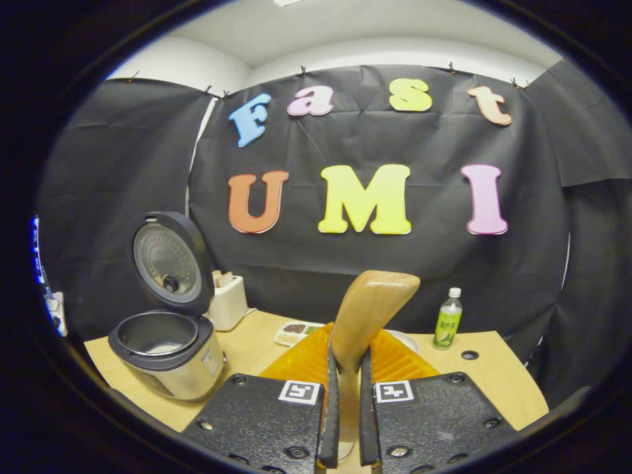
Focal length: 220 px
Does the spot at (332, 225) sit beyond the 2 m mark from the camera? no
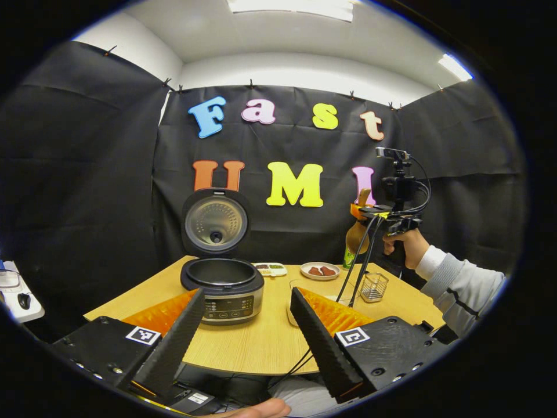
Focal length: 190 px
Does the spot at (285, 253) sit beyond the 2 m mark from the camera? no
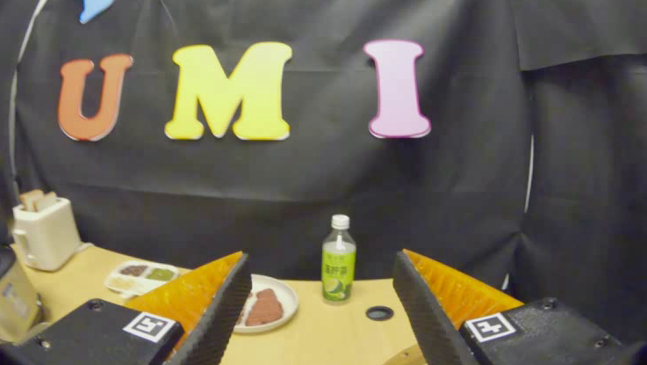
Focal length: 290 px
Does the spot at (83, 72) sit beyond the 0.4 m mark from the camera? yes
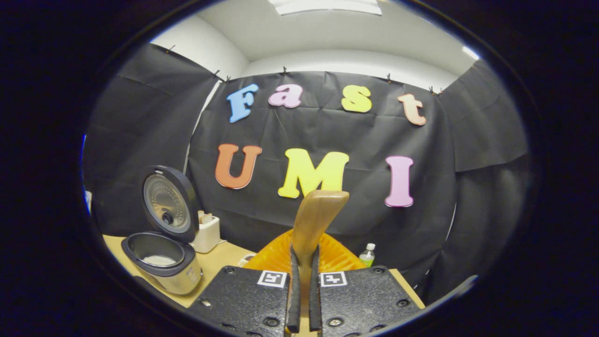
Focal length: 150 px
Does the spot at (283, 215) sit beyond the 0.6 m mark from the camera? yes
